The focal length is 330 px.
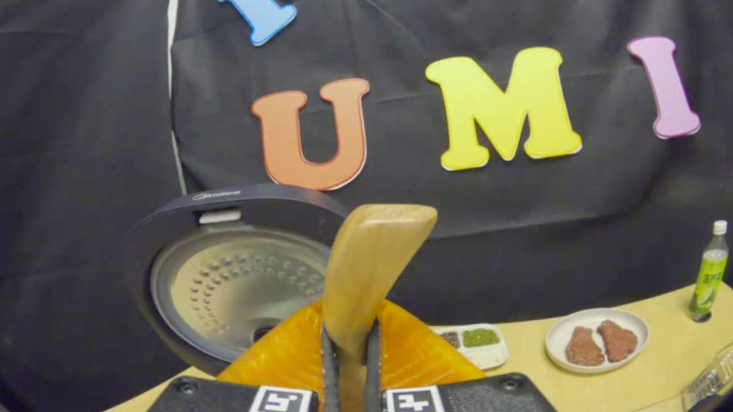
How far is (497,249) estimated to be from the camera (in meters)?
0.742

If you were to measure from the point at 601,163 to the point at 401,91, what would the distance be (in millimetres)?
540

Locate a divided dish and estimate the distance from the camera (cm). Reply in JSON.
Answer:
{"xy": [469, 340], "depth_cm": 57.2}

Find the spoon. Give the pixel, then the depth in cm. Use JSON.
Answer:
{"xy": [369, 267], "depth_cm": 10.5}

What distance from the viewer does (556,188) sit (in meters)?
0.684

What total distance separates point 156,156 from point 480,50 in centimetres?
94.8

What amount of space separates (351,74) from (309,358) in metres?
0.772

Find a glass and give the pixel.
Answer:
[716,379]

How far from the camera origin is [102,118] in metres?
0.687

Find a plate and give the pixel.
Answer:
(597, 340)

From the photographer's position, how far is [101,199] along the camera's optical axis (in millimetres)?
744

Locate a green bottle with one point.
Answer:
(710,272)

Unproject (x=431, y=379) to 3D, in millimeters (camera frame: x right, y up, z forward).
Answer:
(20, -60, 85)

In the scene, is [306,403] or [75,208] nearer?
[306,403]

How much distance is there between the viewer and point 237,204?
195mm

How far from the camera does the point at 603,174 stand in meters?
0.634

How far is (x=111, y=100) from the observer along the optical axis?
679 millimetres

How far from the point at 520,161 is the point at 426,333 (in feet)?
2.315

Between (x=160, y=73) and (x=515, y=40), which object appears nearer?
(x=515, y=40)

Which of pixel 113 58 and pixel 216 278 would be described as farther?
pixel 113 58

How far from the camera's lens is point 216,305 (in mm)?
251

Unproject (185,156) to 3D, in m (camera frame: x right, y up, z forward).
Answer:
(-0.549, 0.161, 0.864)
